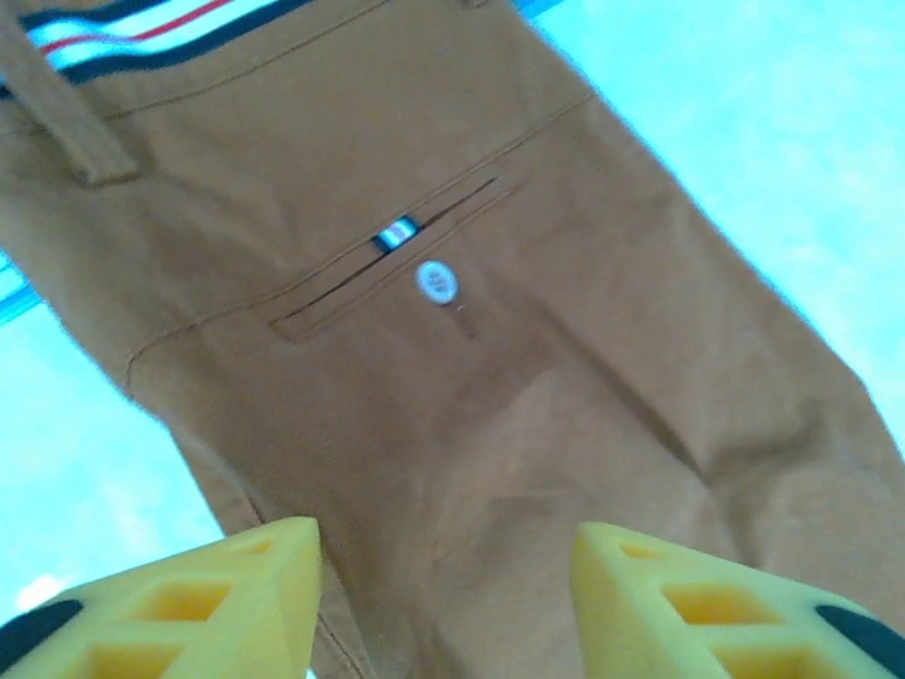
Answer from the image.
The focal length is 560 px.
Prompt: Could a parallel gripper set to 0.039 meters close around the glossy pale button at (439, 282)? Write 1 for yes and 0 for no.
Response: 1

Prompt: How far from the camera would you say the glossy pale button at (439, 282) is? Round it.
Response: 9 inches

